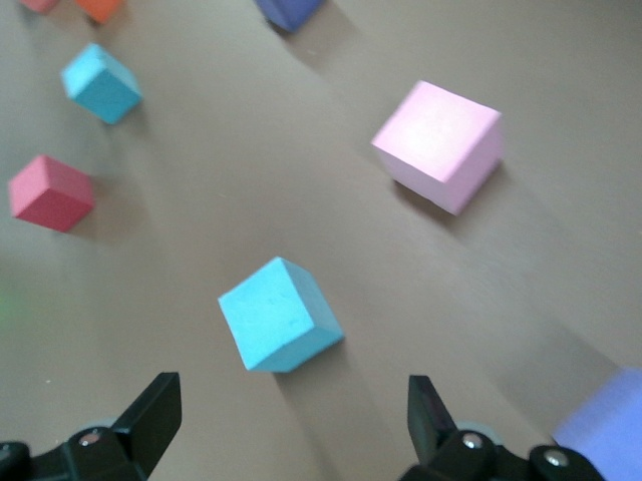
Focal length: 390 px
[INFO] claw tip to the pink cube near [439, 145] distance: 7.2in
[INFO] the block near [282, 321] ahead of fingertips along the gripper's pointing direction: 4.2in
[INFO] lateral gap from the gripper to the block near [282, 321]: left: 0.7in
